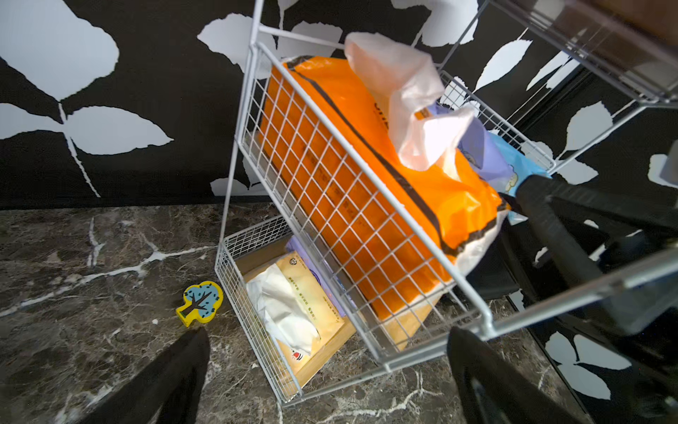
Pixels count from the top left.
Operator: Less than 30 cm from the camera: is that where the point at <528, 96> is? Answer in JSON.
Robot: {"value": false}
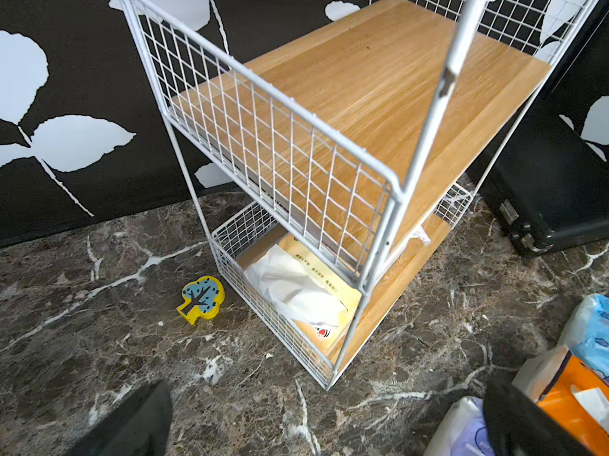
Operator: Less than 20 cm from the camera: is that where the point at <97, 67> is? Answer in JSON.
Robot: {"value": false}
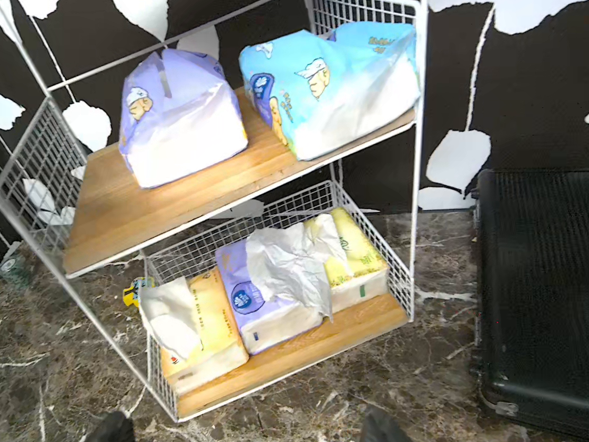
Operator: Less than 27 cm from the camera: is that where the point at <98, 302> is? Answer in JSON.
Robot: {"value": false}
